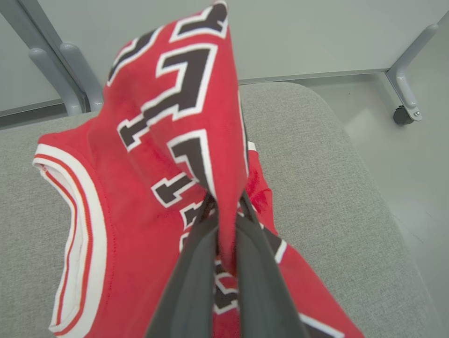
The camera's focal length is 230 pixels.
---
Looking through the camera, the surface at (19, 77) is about 52 centimetres away.
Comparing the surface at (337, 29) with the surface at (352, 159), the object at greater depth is the surface at (337, 29).
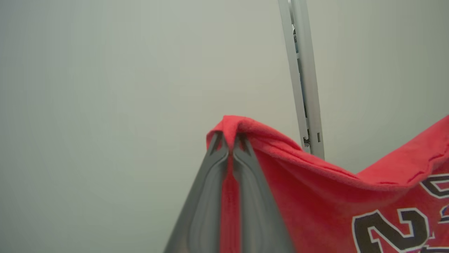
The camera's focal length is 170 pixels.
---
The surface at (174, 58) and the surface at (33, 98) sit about 38 centimetres from each other.
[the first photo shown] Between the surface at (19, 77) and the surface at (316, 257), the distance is 72 centimetres.
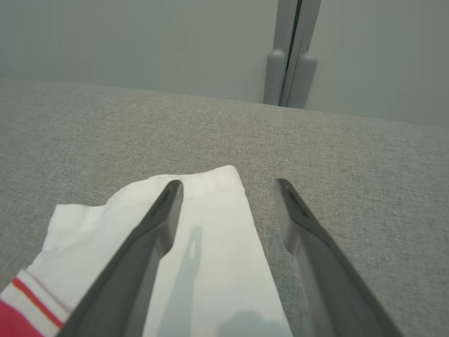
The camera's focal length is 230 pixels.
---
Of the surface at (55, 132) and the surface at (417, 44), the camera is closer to the surface at (55, 132).
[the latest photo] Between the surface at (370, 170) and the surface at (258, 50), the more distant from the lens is the surface at (258, 50).
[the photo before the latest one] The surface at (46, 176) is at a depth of 44 centimetres.
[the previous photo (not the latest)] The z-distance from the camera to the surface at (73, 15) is 40 centimetres.
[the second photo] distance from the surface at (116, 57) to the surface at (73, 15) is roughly 14 centimetres
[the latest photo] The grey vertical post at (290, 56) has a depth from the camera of 51 centimetres.
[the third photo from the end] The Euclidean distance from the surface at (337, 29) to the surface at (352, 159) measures 54 centimetres.
